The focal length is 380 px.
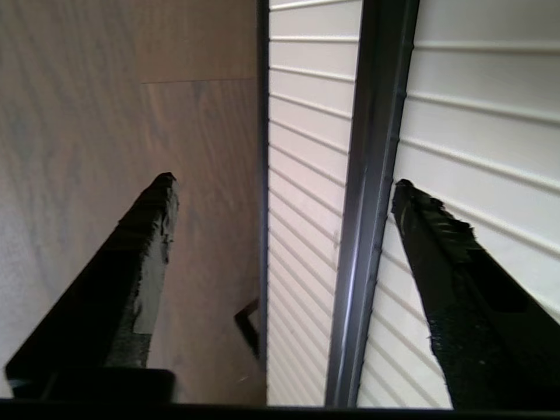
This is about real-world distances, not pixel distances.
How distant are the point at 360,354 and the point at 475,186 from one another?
135 mm

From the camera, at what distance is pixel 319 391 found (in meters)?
0.312

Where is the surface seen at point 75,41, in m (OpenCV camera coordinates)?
(-0.190, -0.156, 0.333)

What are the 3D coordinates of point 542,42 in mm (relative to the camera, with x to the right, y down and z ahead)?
(82, -53, 123)

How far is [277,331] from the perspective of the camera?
0.388 m

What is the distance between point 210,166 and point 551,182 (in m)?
0.359

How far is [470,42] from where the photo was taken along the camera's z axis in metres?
0.143

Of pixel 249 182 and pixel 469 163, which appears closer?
pixel 469 163

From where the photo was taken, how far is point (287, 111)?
0.287 meters

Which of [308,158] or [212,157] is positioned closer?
[308,158]

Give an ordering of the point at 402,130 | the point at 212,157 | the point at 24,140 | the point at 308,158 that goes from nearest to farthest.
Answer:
the point at 402,130 → the point at 308,158 → the point at 24,140 → the point at 212,157

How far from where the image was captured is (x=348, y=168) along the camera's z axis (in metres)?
0.204

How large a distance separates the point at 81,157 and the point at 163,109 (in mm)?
99

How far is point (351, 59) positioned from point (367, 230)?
9.3 cm

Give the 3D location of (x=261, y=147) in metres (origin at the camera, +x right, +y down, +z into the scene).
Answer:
(-0.018, -0.059, 0.351)

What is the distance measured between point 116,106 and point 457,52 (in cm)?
32.6

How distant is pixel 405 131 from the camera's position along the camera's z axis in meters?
0.180

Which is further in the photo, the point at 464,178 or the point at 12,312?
the point at 12,312

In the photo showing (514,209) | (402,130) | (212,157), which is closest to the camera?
(514,209)

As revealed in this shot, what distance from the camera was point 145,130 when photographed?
39.2 centimetres

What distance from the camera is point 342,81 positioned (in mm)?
220

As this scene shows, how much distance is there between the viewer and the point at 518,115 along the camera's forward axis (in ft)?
0.439

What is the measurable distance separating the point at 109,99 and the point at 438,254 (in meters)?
0.360
